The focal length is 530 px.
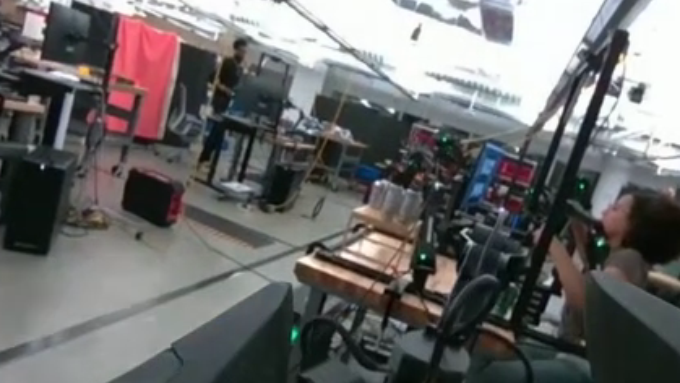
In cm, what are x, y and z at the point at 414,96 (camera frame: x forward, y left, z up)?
(567.4, -81.2, 101.5)

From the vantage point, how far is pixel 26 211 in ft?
10.92

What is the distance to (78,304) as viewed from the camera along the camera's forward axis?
2867mm

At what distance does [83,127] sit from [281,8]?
2364 mm

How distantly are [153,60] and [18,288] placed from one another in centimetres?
369.5

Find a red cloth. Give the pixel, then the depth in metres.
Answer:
(145, 73), 5.958 metres

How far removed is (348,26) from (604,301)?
19.286 feet

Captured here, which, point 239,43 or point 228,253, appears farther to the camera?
point 239,43

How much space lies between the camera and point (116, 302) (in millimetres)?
3002

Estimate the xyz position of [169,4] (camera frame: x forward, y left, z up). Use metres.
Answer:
(5.741, 1.792, 1.978)

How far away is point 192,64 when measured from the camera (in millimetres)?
6069

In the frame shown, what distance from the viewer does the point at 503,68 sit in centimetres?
534.8

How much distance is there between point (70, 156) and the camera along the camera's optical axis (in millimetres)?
3633

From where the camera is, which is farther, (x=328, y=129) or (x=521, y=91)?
(x=328, y=129)

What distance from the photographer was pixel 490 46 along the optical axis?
5.34 m

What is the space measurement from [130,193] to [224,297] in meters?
1.71

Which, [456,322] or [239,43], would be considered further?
[239,43]

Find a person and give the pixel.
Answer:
(625, 270)

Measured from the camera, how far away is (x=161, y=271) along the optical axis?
3595 millimetres
